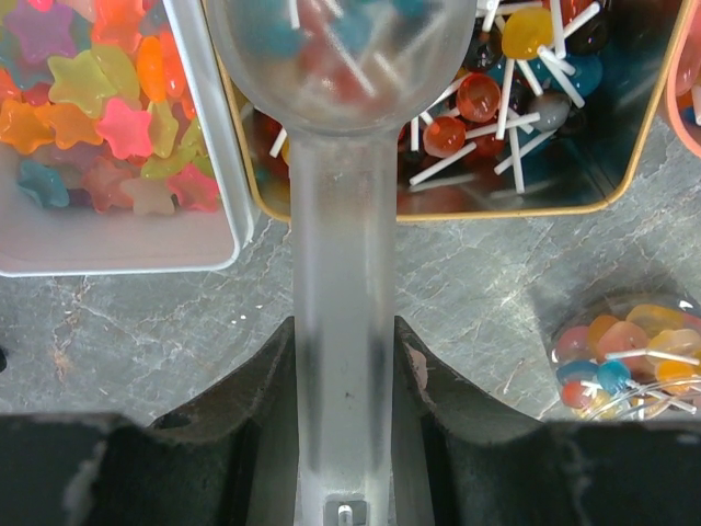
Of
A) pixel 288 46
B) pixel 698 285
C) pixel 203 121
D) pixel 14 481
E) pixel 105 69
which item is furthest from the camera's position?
pixel 698 285

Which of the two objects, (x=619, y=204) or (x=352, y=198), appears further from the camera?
(x=619, y=204)

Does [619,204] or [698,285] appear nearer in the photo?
[619,204]

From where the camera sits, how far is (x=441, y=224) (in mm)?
212

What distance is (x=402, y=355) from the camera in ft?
0.35

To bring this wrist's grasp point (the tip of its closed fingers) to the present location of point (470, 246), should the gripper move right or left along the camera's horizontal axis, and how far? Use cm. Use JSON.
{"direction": "right", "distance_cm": 5.7}

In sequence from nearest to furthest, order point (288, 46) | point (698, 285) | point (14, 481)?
1. point (14, 481)
2. point (288, 46)
3. point (698, 285)

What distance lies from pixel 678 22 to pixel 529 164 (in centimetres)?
6.0

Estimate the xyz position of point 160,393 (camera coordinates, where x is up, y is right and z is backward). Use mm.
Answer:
(-89, -129, -319)

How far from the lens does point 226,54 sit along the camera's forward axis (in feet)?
0.32

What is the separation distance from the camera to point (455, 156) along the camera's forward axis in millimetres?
165

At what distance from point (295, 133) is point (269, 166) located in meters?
0.06

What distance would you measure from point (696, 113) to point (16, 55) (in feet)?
0.69

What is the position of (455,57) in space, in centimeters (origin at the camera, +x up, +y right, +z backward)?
(4.2, 2.2, -9.7)

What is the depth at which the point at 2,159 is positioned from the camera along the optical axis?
174mm

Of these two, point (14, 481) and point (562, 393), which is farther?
point (562, 393)

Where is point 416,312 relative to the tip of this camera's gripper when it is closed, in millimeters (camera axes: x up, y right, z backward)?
(-7, 37, -101)

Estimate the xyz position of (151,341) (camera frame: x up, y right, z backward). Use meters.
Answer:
(-0.047, -0.119, -0.282)

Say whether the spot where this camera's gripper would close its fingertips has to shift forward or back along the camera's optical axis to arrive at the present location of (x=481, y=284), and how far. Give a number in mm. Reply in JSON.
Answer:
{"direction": "forward", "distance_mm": 85}

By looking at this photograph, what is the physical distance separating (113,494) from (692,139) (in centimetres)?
16.2

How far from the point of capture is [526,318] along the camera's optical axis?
24.8 centimetres

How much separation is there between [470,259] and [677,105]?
0.343 ft

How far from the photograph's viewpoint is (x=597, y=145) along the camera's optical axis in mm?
154

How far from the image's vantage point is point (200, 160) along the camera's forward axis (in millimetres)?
176

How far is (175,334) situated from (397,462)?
0.681ft

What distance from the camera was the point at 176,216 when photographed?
0.18 m

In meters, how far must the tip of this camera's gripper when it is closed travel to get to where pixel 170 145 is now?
0.09
